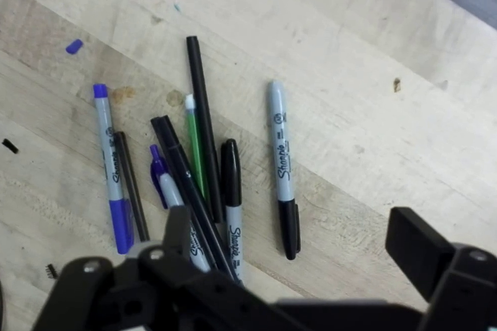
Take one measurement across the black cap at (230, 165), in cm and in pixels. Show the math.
Physical size ≈ 5.0 cm
Opposite edges: (229, 139), (232, 206)
Size in pixels = √((232 − 229)² + (206 − 139)²) = 67 px
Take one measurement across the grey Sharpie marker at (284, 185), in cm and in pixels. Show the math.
Physical size ≈ 13.4 cm
Opposite edges: (273, 80), (293, 258)
Size in pixels = √((293 − 273)² + (258 − 80)²) = 179 px
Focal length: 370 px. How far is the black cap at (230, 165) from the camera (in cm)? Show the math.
Distance from the camera = focal length × physical size / size in pixels = 370 × 5.0 / 67 = 27.6 cm
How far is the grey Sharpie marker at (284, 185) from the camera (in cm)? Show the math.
Distance from the camera = focal length × physical size / size in pixels = 370 × 13.4 / 179 = 27.7 cm
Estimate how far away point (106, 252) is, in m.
0.320
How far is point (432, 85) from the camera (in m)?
0.243
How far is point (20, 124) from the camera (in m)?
0.293
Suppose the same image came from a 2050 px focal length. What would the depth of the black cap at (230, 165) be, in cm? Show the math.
Distance from the camera = focal length × physical size / size in pixels = 2050 × 5.0 / 67 = 153.0 cm
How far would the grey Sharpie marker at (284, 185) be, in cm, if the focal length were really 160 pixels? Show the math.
Distance from the camera = focal length × physical size / size in pixels = 160 × 13.4 / 179 = 12.0 cm
